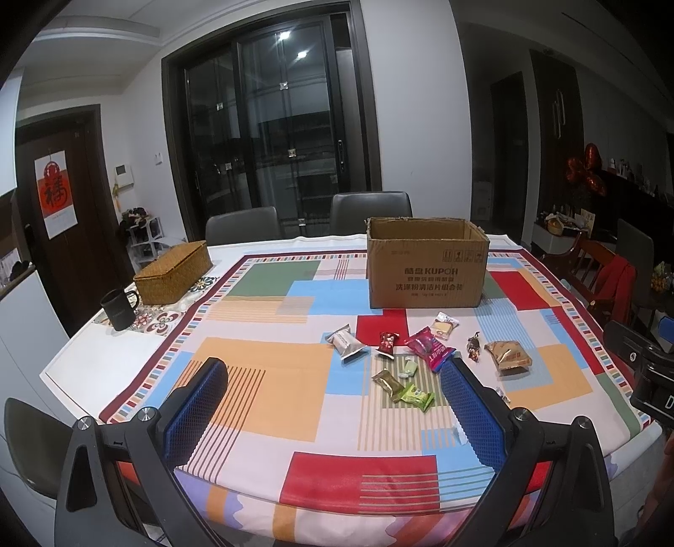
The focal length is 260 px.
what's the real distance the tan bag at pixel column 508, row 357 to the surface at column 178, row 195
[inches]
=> 87.3 inches
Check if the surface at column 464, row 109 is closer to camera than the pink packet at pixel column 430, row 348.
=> no
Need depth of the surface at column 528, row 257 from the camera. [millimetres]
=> 658 millimetres
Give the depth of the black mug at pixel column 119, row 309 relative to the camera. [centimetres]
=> 51.4 centimetres
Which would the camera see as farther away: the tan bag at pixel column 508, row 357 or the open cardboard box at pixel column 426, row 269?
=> the open cardboard box
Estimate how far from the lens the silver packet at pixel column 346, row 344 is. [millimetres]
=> 405 millimetres
